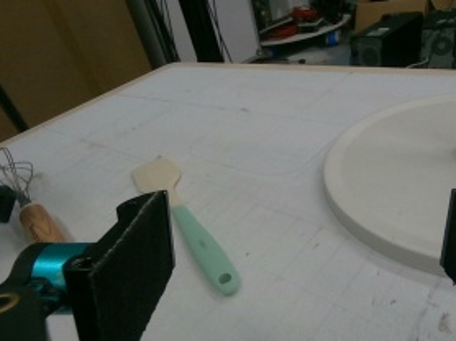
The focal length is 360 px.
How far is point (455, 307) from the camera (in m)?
0.17
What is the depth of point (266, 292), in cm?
20.4
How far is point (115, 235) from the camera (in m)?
0.07
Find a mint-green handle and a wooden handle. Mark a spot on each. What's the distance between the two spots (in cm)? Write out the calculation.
Mint-green handle: at (210, 258), depth ≈ 22.4 cm
Wooden handle: at (40, 225), depth ≈ 28.3 cm
Difference across the image ≈ 14.7 cm
Depth difference = 28.3 − 22.4 = 5.9 cm
Distance = √(difference across the image² + depth difference²) = √(14.7² + 5.9²) = 15.8 cm
